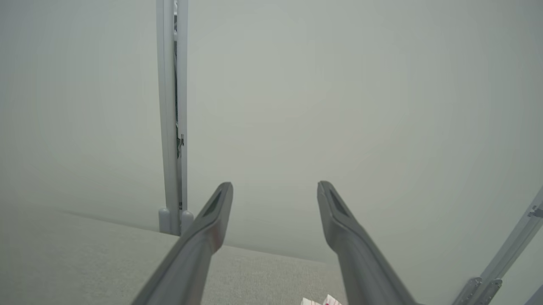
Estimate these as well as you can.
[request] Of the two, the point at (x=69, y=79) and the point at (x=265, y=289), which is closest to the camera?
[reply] Of the point at (x=265, y=289) and the point at (x=69, y=79), the one nearer the lens is the point at (x=265, y=289).
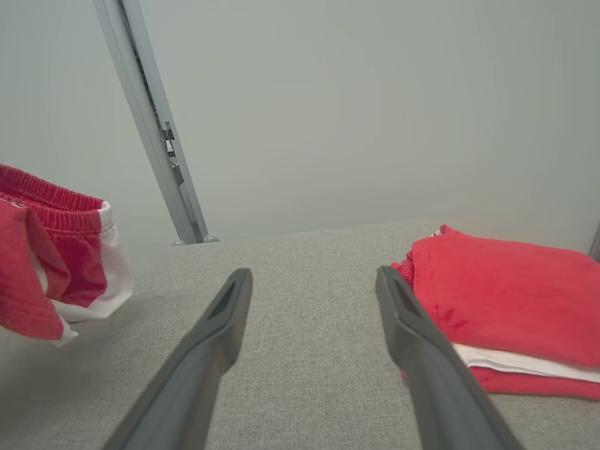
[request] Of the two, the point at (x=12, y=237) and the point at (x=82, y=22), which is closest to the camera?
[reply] Of the point at (x=82, y=22) and the point at (x=12, y=237), the one nearer the lens is the point at (x=12, y=237).
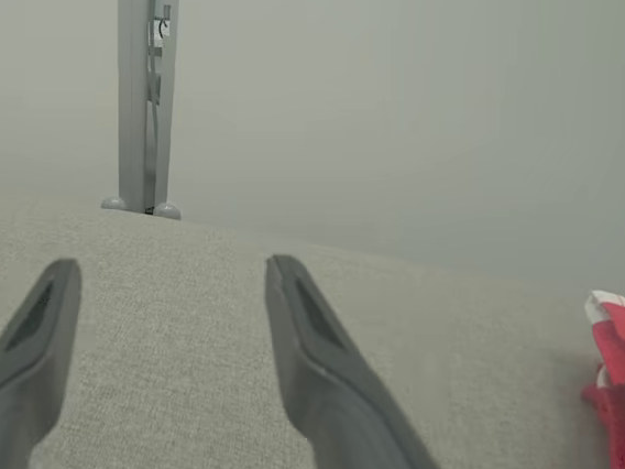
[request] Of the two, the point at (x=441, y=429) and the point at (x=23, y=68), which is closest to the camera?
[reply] Of the point at (x=23, y=68) and the point at (x=441, y=429), the one nearer the lens is the point at (x=441, y=429).
